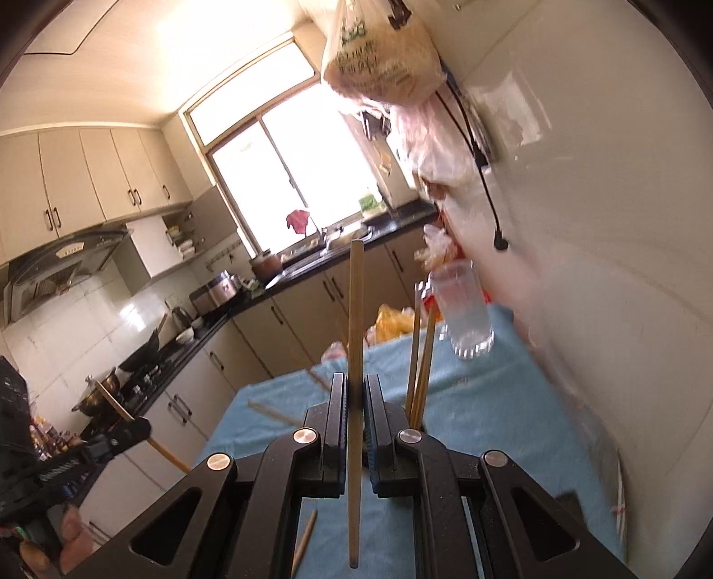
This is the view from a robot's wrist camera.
Q: Between the point at [436, 341] and the point at [525, 428], which is nearer the lens? Answer in a sentence.
A: I'd say the point at [525, 428].
Q: Is the point at [212, 104] at a shallower depth than the point at [391, 493]? Yes or no?
A: No
Q: Please identify which of the point at [306, 159] and the point at [114, 326] is nearest the camera. Answer in a sentence.
A: It looks like the point at [114, 326] is nearer.
Q: I'd like the distance from the camera to the point at [118, 287]. A rough figure will do. Answer in a sentence.
A: That's 137 centimetres.
Q: How much is the distance from the point at [436, 341] to the point at [306, 159]? A rough figure will do. Answer in a sentence.
A: I'd say 182 centimetres.
